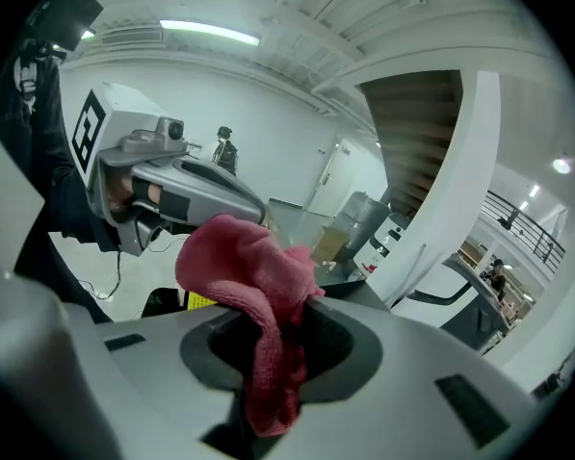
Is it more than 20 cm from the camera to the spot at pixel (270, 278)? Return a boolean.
false

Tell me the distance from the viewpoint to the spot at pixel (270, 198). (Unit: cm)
approx. 341.5 cm

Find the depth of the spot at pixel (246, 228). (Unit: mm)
approx. 102 mm

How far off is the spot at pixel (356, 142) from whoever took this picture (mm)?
approx. 3148 mm

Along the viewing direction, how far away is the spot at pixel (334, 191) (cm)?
approx. 381.9 cm

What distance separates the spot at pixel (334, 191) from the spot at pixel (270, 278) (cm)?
approx. 408.7 cm

